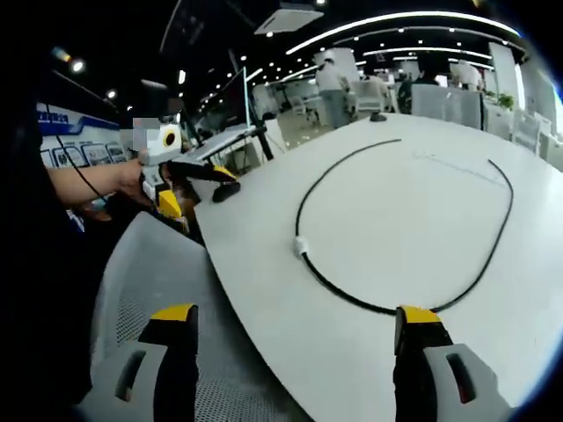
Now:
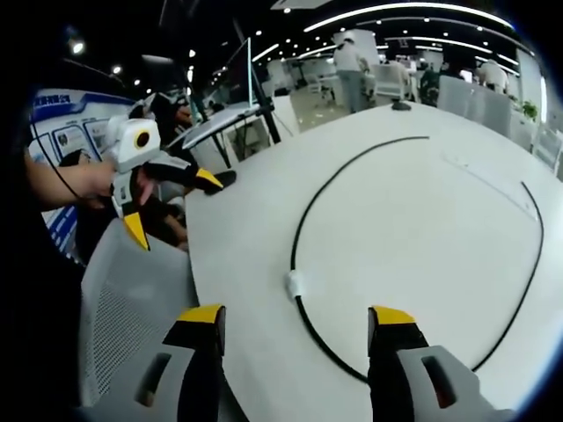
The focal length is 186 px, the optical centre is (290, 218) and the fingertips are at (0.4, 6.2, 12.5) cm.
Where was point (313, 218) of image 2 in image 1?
[308, 207]
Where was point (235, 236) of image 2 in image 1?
[245, 228]
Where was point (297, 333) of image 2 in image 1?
[306, 280]
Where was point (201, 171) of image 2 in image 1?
[217, 167]
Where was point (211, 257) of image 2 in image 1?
[225, 245]
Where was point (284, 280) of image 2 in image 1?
[290, 245]
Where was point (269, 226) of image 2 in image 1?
[273, 217]
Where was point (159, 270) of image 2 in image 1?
[180, 257]
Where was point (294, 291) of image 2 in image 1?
[301, 249]
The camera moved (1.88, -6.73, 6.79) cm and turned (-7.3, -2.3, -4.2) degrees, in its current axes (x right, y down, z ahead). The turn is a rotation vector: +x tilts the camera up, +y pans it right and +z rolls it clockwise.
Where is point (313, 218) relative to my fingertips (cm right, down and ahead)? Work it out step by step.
Same point in image 1: (308, 207)
Lens distortion: small
Without the rotation = (308, 207) rotated by (7.3, 2.3, 4.2) degrees = (318, 184)
Shift in y = 184 - 218 = -34 px
Pixels from centre = 184 - 218 = -34 px
Depth = (focal length * move down - pixels from centre * move ahead) / shift = (186 * (-6.73) - (-34) * 6.79) / (-34) = (-1251.78 - (-230.86)) / (-34) = -1020.92 / (-34) = 30.0 cm
Right of the camera = (x - centre x) * depth / focal length = (313 - 290) * 30.0 / 186 = 3.7 cm
Down from the camera = (y - centre y) * depth / focal length = (218 - 218) * 30.0 / 186 = 0.0 cm
Offset = (right, down, depth) - fingertips = (3.7, 0.0, 30.0) - (0.4, 6.2, 12.5) = (3.3, -6.2, 17.5) cm
If I closed now, would that point be between the fingertips? no
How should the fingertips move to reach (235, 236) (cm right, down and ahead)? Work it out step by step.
Same point in image 1: (245, 228)
Lens distortion: small
Without the rotation = (245, 228) rotated by (7.3, 2.3, 4.2) degrees = (253, 201)
Shift in y = 201 - 236 = -35 px
Pixels from centre = 201 - 218 = -17 px
Depth = (focal length * move down - pixels from centre * move ahead) / shift = (186 * (-6.73) - (-17) * 6.79) / (-35) = (-1251.78 - (-115.43)) / (-35) = -1136.35 / (-35) = 32.5 cm
Right of the camera ≈ -9.9 cm
Down from the camera ≈ 3.2 cm
Offset = (right, down, depth) - fingertips = (-9.9, 3.2, 32.5) - (0.4, 6.2, 12.5) = (-10.3, -3.0, 20.0) cm
If I closed now, would that point be between the fingertips? no
